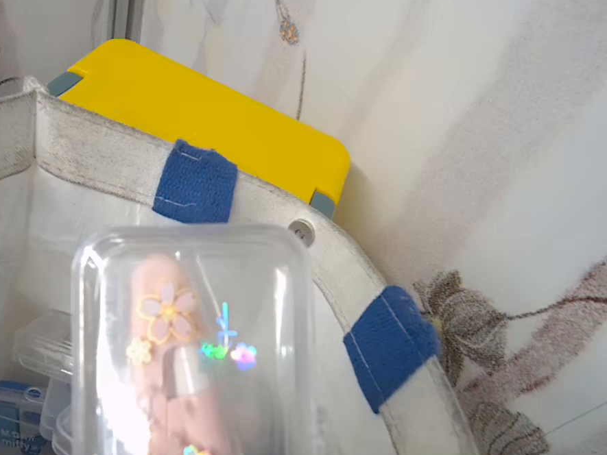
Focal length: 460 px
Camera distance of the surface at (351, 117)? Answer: I'd estimate 41.8 cm.
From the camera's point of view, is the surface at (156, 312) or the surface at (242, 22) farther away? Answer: The surface at (242, 22).
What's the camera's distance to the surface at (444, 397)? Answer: Around 18.0 cm.
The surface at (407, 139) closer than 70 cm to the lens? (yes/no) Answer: yes
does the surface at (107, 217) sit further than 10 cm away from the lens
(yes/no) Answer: yes
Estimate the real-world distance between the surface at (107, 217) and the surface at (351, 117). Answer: I get 26.4 cm.
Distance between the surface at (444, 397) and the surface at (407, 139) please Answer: 24.1 cm or so.
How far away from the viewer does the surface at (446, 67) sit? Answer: 36.3 cm.
